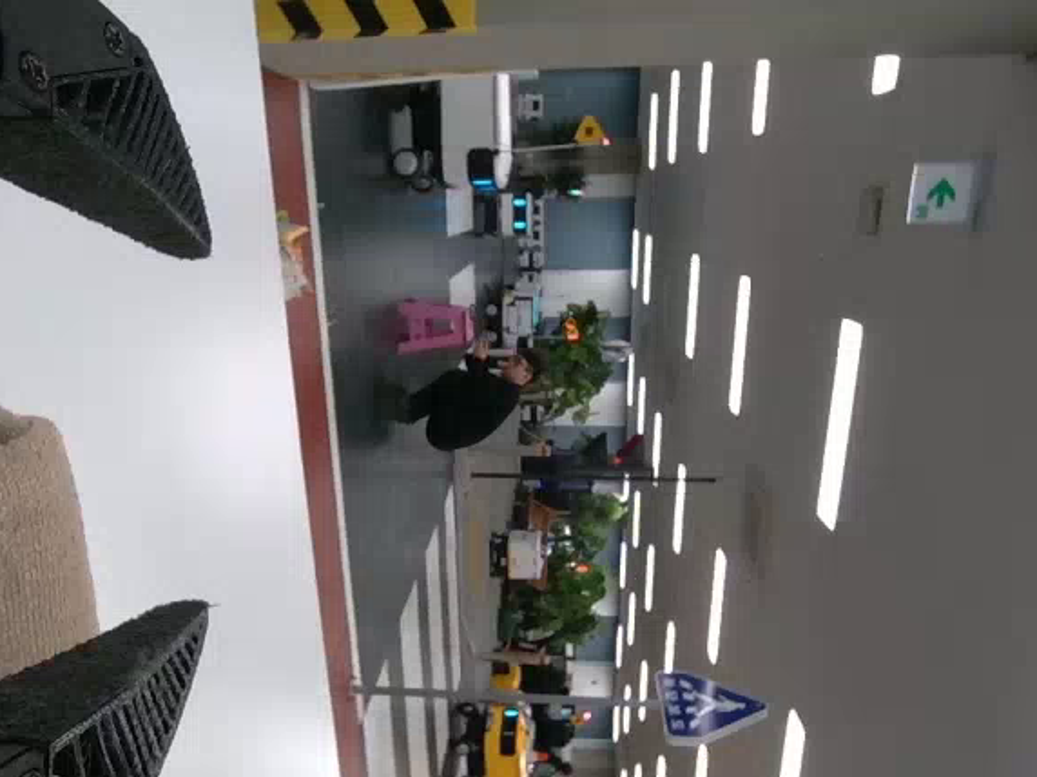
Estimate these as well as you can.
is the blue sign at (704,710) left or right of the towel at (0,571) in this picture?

right

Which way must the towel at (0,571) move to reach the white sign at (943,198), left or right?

right

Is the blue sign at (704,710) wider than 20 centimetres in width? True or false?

true

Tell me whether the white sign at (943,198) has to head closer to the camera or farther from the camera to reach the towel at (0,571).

closer

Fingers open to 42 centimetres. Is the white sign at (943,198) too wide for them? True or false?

false

